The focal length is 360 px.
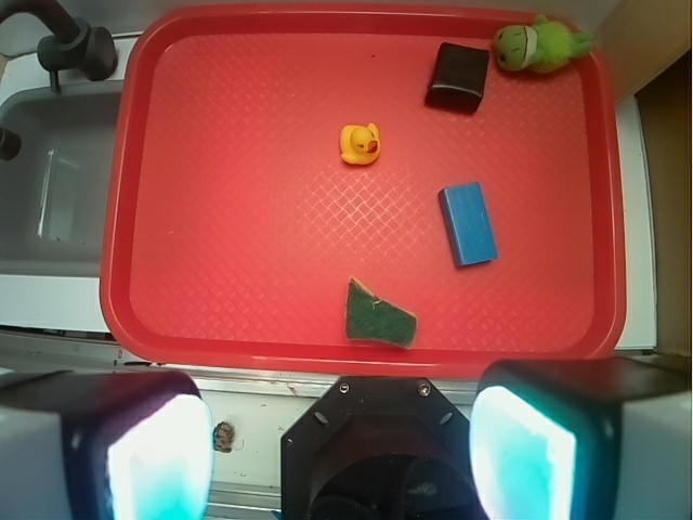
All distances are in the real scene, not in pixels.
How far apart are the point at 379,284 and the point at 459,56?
0.188 meters

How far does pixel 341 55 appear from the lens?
297 mm

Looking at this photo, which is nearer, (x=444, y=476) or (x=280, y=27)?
(x=444, y=476)

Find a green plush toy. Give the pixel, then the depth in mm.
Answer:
(536,44), 261 mm

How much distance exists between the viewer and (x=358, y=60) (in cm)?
29.6

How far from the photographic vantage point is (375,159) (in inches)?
11.07

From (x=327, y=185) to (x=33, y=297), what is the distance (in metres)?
0.275

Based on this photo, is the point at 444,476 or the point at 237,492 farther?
the point at 237,492

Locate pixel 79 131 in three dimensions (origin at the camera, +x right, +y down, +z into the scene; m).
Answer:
(-0.230, -0.123, 0.312)

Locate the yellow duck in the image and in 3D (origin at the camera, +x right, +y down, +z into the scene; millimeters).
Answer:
(362, 142), at (25, -94, 272)

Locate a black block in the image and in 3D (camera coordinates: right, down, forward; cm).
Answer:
[457,76], at (9.9, -14.5, 26.7)

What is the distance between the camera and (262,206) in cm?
28.7

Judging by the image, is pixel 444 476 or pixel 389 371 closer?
pixel 444 476

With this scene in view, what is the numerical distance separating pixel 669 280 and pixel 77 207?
501 mm

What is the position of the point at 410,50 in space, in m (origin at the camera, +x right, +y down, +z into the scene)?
(0.069, -0.182, 0.295)

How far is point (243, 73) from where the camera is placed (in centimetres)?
29.9

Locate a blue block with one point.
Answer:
(468, 224)

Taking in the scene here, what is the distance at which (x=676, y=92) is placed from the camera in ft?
0.792

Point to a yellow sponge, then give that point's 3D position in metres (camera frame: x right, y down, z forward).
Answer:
[379,315], at (0.034, 0.035, 0.246)

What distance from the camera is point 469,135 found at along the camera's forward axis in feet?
0.935

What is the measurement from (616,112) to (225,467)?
44.1 centimetres

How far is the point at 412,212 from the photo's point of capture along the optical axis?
280 mm

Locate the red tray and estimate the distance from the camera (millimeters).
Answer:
[114, 271], 275 millimeters
